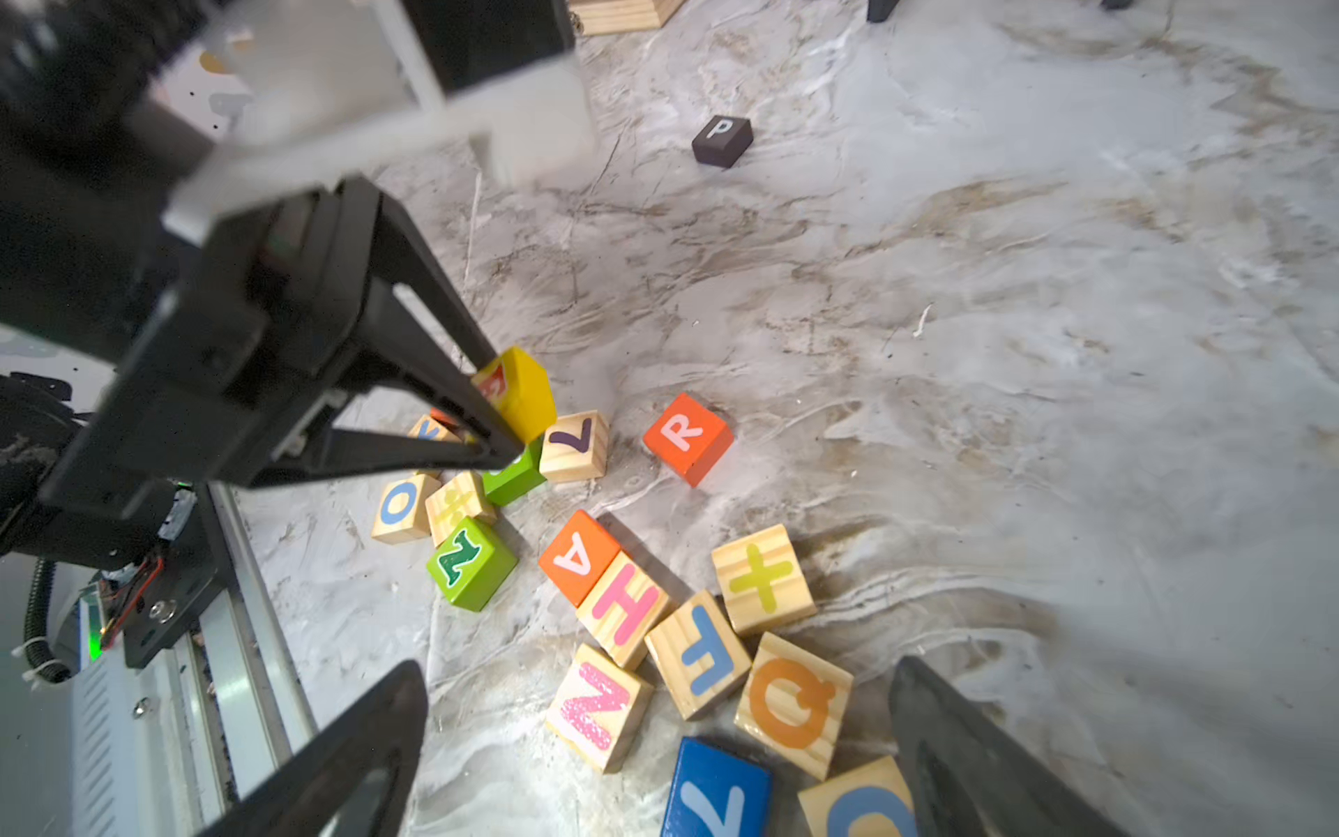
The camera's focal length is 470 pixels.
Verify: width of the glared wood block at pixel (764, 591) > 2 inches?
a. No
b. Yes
a
